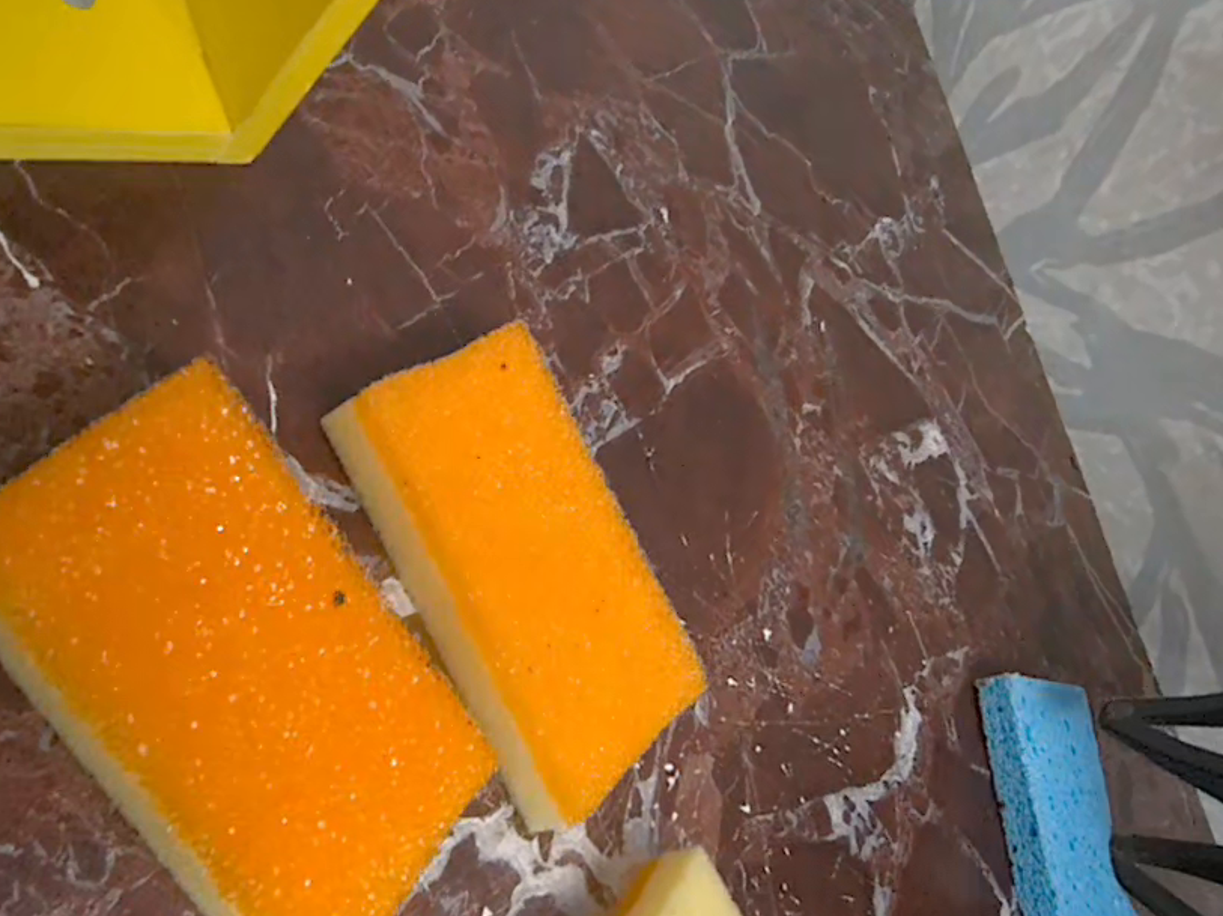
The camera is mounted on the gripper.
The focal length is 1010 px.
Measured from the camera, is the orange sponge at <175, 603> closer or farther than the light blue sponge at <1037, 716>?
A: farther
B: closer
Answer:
B
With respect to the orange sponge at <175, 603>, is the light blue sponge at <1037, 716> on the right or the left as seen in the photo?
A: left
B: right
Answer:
B
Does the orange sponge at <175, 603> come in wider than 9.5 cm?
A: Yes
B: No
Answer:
B
